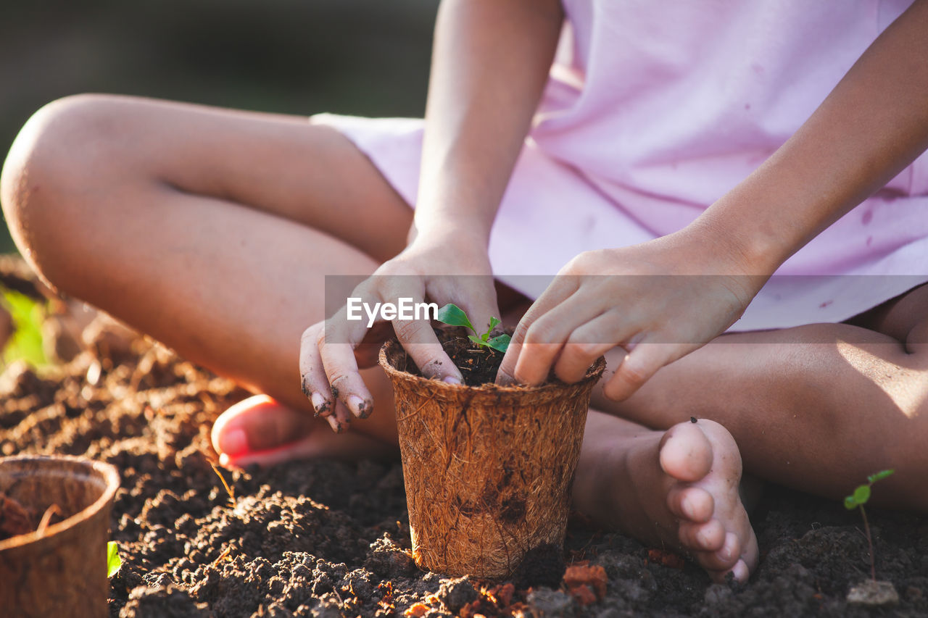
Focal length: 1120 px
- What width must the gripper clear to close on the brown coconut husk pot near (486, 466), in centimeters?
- Approximately 9.2 centimeters.
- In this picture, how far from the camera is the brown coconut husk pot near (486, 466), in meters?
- 0.528 meters, roughly.
